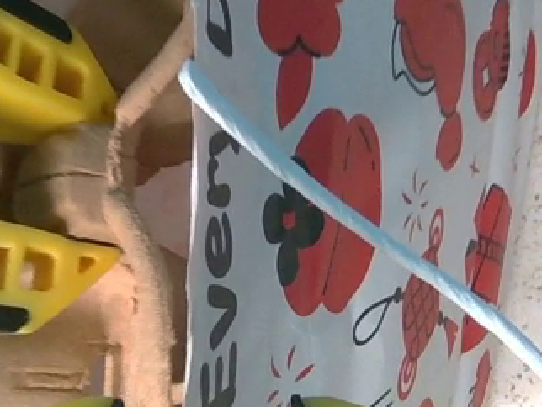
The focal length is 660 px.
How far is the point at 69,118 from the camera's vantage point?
171mm

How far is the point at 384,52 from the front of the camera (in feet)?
0.60

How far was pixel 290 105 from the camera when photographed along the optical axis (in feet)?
0.48

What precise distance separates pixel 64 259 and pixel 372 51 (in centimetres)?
9.7

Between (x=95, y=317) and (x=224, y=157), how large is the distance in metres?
0.10

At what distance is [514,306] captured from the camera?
35.1 centimetres

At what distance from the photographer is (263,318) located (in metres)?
0.14

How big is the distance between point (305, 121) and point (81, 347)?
0.337 feet

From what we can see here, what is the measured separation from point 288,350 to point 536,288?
235 mm

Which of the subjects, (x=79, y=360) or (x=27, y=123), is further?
(x=79, y=360)

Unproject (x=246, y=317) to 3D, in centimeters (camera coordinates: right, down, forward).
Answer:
(-0.5, 2.3, 13.5)

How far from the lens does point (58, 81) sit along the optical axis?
17.7 cm

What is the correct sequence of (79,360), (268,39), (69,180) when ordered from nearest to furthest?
1. (268,39)
2. (69,180)
3. (79,360)

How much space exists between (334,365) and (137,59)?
116 mm

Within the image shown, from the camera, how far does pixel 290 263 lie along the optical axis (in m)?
0.15

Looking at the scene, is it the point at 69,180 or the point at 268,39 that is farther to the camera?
the point at 69,180

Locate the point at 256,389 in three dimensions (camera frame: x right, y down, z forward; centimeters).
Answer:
(-0.3, 3.9, 14.0)

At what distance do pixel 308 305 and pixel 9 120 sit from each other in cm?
9.2

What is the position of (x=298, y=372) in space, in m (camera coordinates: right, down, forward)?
(0.006, 0.039, 0.156)

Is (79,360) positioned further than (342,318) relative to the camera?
Yes

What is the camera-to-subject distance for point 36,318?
0.16 meters

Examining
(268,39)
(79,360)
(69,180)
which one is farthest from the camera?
(79,360)

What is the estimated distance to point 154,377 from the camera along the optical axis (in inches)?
5.21
